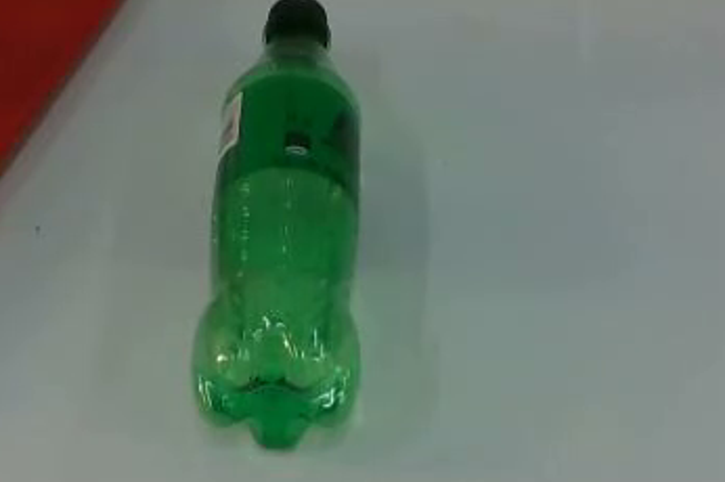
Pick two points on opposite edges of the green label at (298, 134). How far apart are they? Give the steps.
Actual size ~ 5.5 cm
Edges: (222, 131), (356, 137)
Apparent size = sqrt((356 - 222)**2 + (137 - 131)**2) = 134 px
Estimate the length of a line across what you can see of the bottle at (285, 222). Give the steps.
Actual size ~ 5.6 cm
Edges: (212, 222), (357, 222)
Apparent size = 357 - 212 = 145 px
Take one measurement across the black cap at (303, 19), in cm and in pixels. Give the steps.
Actual size ~ 2.7 cm
Edges: (270, 17), (328, 22)
Apparent size = sqrt((328 - 270)**2 + (22 - 17)**2) = 58 px
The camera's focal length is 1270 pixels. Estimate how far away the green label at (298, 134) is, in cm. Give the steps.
Depth = focal length * actual size / apparent size = 1270 * 5.5 / 134 = 52.1 cm
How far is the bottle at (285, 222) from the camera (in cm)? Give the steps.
Depth = focal length * actual size / apparent size = 1270 * 5.6 / 145 = 49.0 cm
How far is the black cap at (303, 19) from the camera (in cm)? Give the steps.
Depth = focal length * actual size / apparent size = 1270 * 2.7 / 58 = 59.1 cm
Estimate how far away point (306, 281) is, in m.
0.466
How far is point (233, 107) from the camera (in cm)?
53.5
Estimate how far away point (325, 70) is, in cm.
54.9
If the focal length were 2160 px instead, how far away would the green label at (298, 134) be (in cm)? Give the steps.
Depth = focal length * actual size / apparent size = 2160 * 5.5 / 134 = 88.7 cm
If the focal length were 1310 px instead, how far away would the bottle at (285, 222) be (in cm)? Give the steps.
Depth = focal length * actual size / apparent size = 1310 * 5.6 / 145 = 50.6 cm
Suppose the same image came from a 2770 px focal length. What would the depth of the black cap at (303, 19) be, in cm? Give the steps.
Depth = focal length * actual size / apparent size = 2770 * 2.7 / 58 = 128.9 cm
